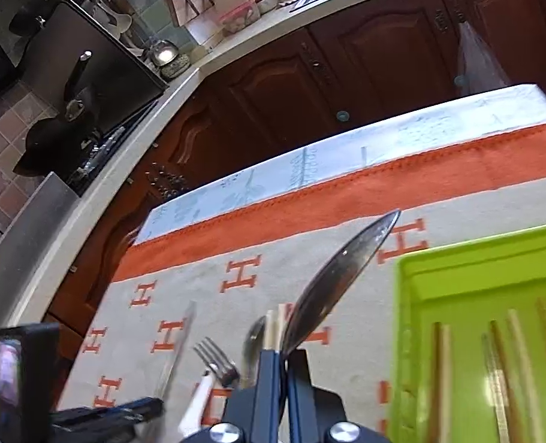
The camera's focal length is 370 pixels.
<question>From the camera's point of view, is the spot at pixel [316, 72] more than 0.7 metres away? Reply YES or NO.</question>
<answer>YES</answer>
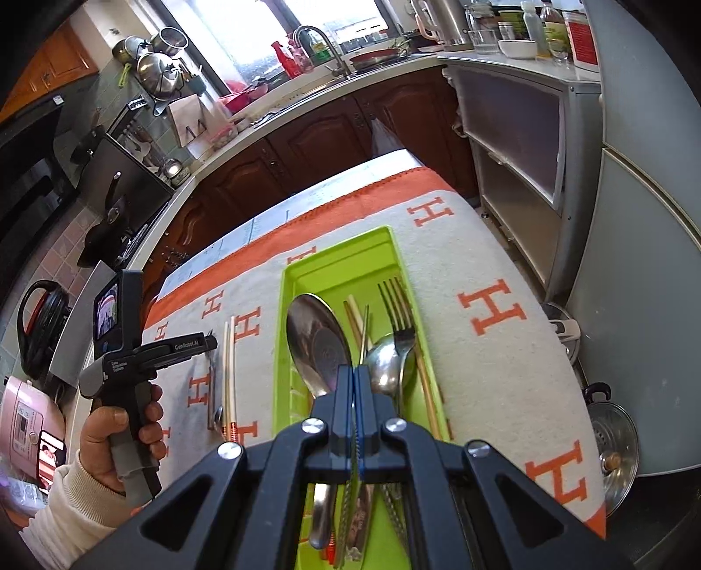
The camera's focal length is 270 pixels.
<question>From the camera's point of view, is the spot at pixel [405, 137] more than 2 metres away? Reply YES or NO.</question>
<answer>NO</answer>
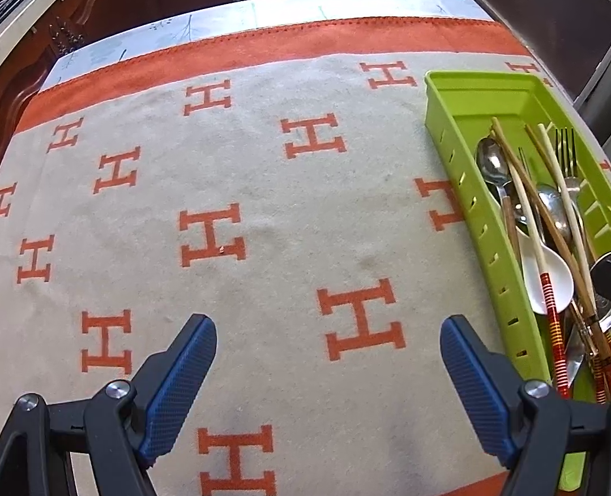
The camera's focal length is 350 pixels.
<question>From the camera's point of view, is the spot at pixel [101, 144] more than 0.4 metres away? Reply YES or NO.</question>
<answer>NO</answer>
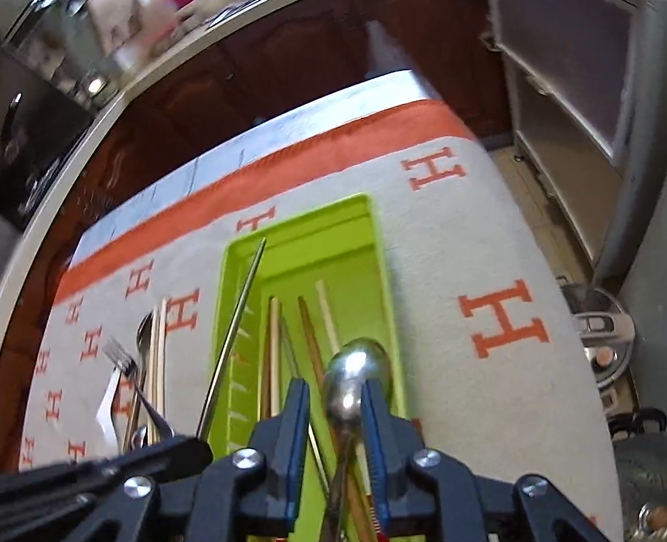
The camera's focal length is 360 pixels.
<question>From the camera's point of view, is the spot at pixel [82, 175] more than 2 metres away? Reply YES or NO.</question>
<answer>NO</answer>
